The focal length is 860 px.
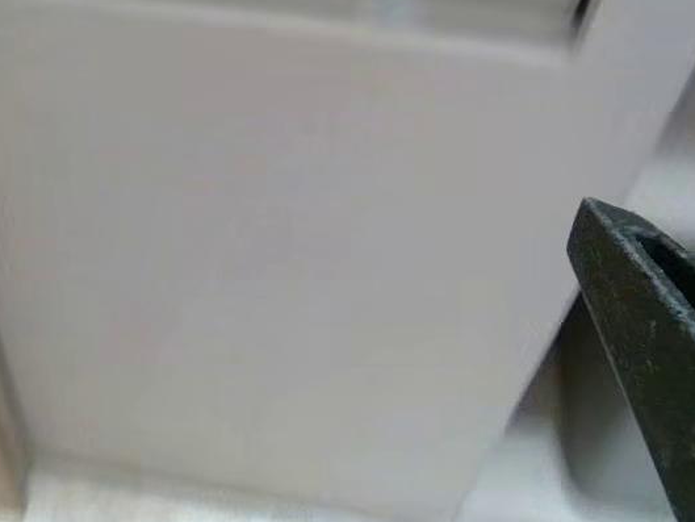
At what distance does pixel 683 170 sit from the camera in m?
0.548

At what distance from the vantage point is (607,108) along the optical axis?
0.467 metres

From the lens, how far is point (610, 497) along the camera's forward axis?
86.0cm

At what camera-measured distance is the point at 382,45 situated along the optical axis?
1.451 feet

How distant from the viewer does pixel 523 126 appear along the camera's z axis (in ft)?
1.571

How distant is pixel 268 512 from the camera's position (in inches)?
33.12

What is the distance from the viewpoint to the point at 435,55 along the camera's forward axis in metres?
0.447

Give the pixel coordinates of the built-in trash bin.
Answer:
(262, 209)
